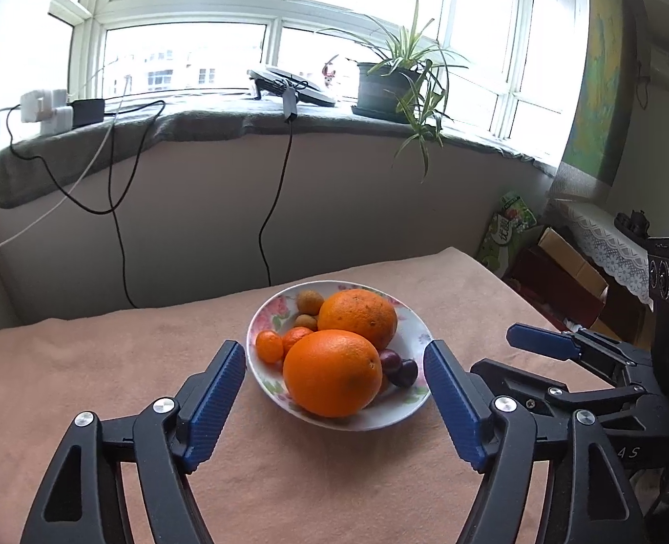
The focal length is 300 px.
* **true distance the spot at pixel x=367, y=59 to the spot at pixel x=114, y=202:** 125.3 centimeters
* **closer: the spot at pixel x=353, y=54 or the floral white plate at x=414, y=332:** the floral white plate at x=414, y=332
* **the table at x=96, y=380 camera range:** 20.4 centimeters
* **the floral white plate at x=414, y=332 / the table at x=96, y=380 distance:** 32.4 centimeters
* **the potted plant at x=389, y=87 vs the green bag at x=507, y=229 nearer:** the potted plant
